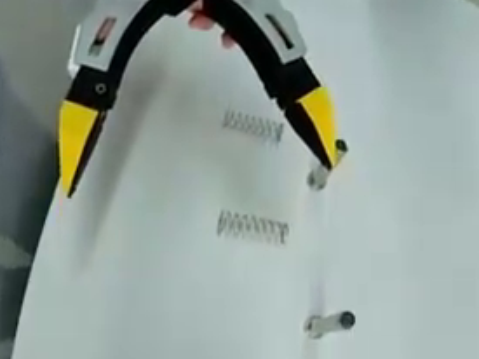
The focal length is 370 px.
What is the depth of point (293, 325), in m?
0.26
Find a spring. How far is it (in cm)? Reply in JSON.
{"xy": [246, 227], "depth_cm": 28.0}
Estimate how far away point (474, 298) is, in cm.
27.6
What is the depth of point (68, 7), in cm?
29.5
